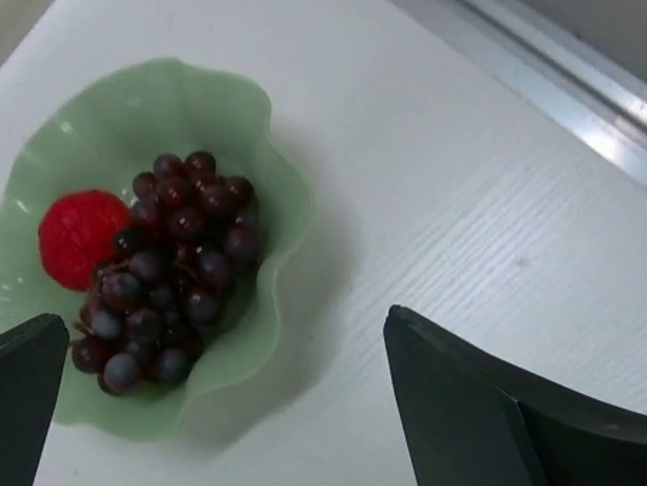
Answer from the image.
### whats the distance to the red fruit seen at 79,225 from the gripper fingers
8.5 inches, roughly.

